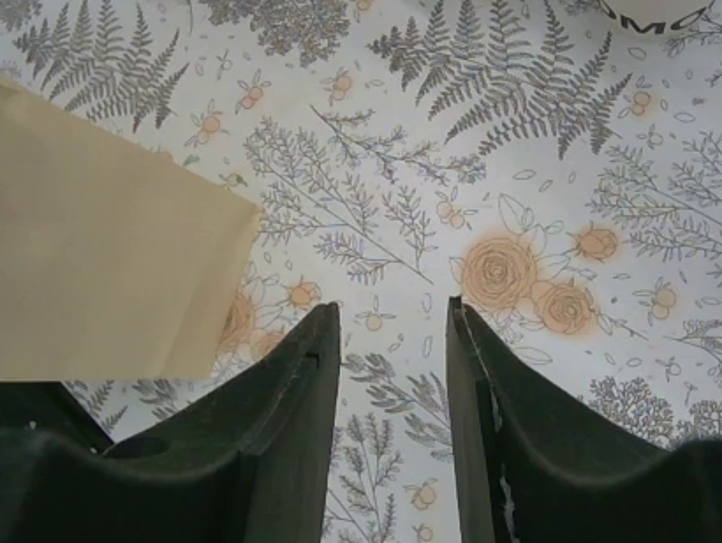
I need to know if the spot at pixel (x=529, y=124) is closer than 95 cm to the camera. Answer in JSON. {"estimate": true}
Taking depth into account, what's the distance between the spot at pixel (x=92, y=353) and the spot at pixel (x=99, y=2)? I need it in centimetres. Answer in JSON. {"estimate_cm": 29.0}
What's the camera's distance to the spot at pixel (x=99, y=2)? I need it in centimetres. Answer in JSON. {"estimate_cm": 50.2}
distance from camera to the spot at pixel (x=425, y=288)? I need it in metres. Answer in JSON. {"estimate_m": 0.397}
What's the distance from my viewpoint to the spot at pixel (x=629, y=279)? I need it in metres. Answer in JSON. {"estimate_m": 0.360}
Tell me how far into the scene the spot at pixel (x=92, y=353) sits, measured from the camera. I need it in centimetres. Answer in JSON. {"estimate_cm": 34.3}
